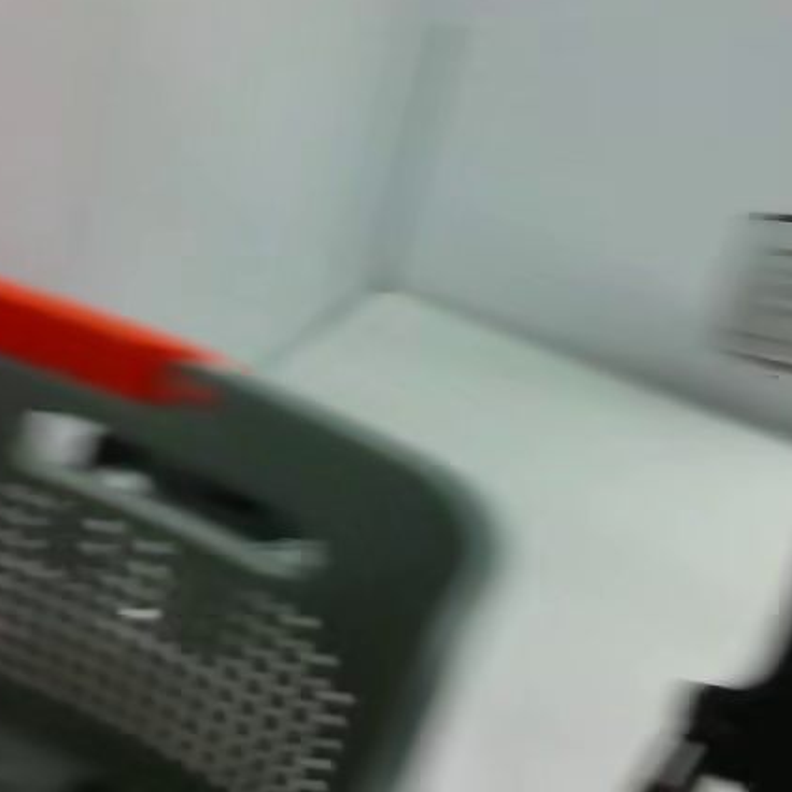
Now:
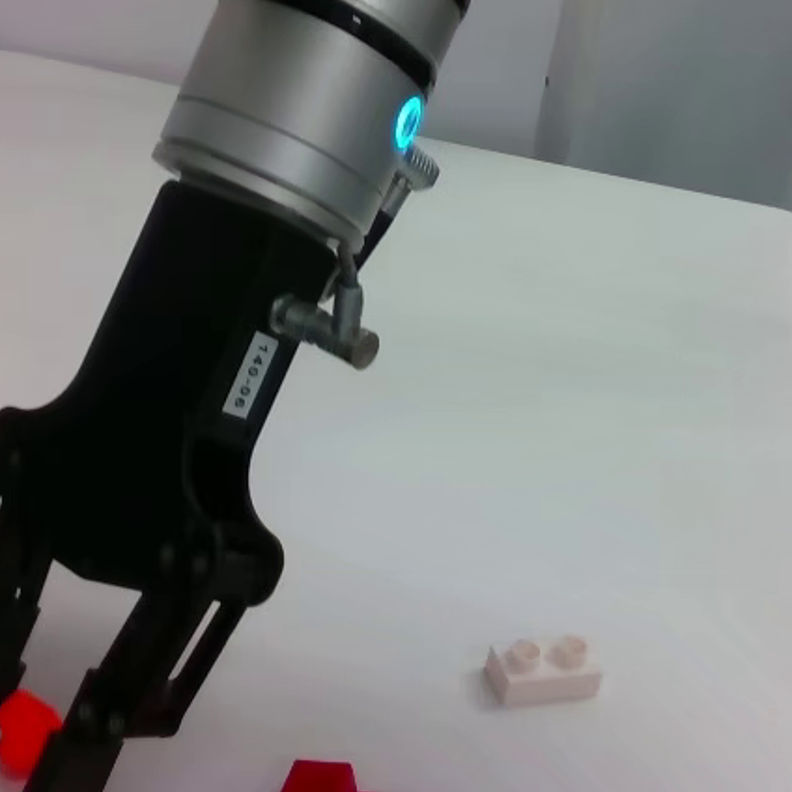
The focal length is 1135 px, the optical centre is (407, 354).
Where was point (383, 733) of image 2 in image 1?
out of view
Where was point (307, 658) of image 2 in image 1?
out of view
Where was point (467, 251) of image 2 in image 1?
[778, 593]
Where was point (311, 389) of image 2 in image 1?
[637, 761]
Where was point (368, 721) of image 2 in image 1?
out of view
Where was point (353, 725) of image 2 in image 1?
out of view
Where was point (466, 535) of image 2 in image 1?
out of view
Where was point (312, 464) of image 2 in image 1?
out of view
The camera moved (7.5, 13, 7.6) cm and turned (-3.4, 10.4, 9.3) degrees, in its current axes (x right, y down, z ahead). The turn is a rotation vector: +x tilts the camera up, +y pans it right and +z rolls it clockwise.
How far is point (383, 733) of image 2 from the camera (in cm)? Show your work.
Same point in image 1: out of view, so can't triangulate
Depth ≈ 32.1 cm
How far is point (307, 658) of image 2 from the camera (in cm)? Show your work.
Same point in image 1: out of view, so can't triangulate
Depth ≈ 34.1 cm
